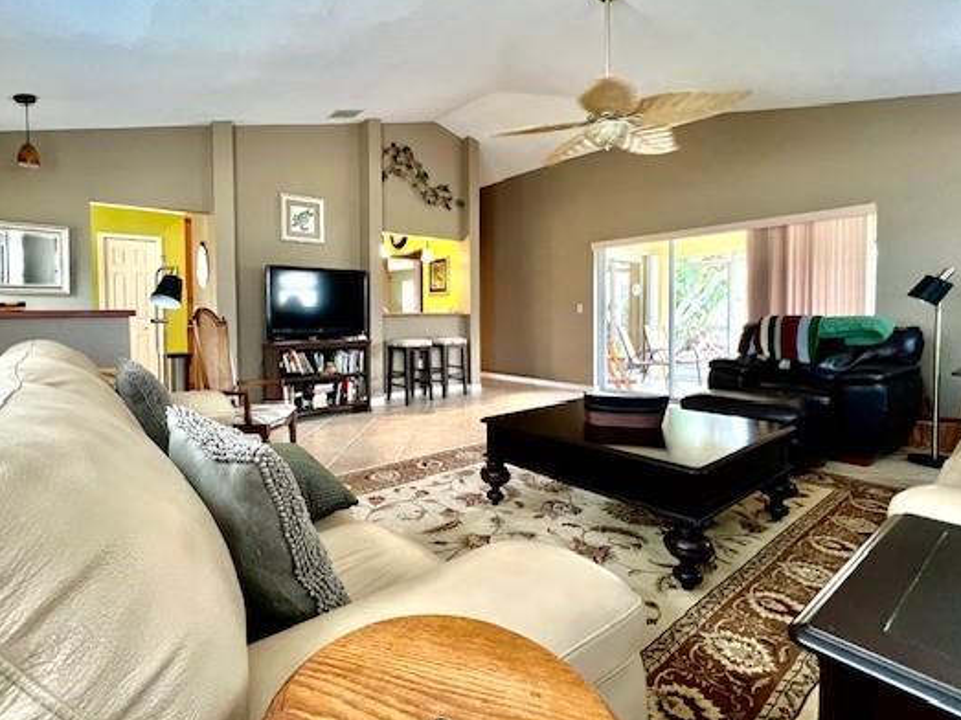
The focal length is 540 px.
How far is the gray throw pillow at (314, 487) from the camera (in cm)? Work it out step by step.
Opposite edges: (277, 443), (320, 521)
Actual size: about 27.1 cm
Size in pixels = sqrt((320 - 277)^2 + (521 - 443)^2) = 89 px
Distance from the camera = focal length * actual size / size in pixels = 540 * 27.1 / 89 = 164.4 cm
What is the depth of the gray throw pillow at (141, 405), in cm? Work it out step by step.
Opposite edges: (116, 367), (168, 443)
Actual size: about 27.3 cm
Size in pixels = sqrt((168 - 116)^2 + (443 - 367)^2) = 92 px
Distance from the camera = focal length * actual size / size in pixels = 540 * 27.3 / 92 = 160.2 cm
